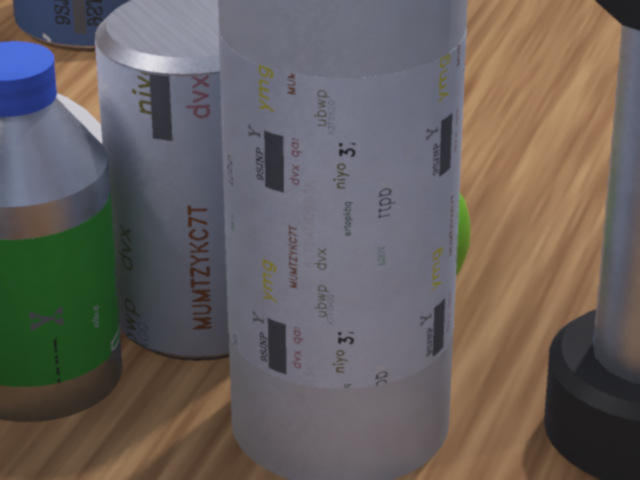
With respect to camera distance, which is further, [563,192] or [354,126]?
[563,192]

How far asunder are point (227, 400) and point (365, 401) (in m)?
0.08

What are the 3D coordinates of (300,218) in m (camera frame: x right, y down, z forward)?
(-0.006, -0.007, 0.557)

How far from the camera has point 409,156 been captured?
0.55 metres

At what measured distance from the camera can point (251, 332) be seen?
59.2cm

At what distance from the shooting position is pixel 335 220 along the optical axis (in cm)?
55.5

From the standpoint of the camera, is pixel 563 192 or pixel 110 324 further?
pixel 563 192

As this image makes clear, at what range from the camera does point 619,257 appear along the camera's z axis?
58.1 centimetres

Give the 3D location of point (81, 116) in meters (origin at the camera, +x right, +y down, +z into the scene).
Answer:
(-0.103, -0.054, 0.794)

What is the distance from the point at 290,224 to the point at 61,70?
35.1cm

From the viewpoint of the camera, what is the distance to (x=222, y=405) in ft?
2.12

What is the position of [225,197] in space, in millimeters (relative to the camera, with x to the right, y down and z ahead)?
(-30, -14, 586)

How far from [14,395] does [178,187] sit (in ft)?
0.30

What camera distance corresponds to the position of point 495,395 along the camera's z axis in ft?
2.14

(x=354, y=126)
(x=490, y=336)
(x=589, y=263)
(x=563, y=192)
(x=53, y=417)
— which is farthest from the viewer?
(x=563, y=192)

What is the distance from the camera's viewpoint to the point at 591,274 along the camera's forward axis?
0.72m

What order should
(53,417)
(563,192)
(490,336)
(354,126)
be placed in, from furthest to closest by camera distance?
(563,192)
(490,336)
(53,417)
(354,126)

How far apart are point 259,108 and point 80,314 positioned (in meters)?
0.12

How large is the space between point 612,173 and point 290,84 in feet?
0.36

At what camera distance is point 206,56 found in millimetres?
609

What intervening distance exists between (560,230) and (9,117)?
0.26 m

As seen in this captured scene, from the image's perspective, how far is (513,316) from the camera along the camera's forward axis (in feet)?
2.28

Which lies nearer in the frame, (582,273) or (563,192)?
(582,273)
